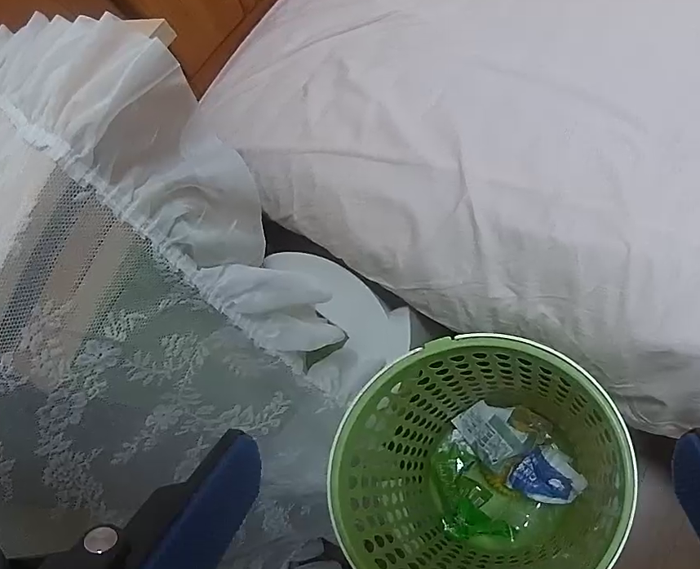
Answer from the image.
What distance is the point at (684, 101) from the camera at? Use inches. A rough figure will do.
18 inches

So how far away from us is the point at (231, 82) in this picture? Use inches. A rough figure will do.
29 inches

the depth at the point at (132, 159)? Use inches. A rough figure will do.
11 inches

What is the distance between the camera and the point at (316, 514)? Use inches. A rough figure will do.
24 inches

What's the distance to the point at (427, 46) from the camera position? Use inches. A rough figure will do.
24 inches

How far does the point at (286, 468) lie from the point of view of this shot? Use inches. A rough figure will do.
20 inches

If I'm looking through this camera, how far away is the point at (330, 86)? Use inches. A rough figure will do.
25 inches

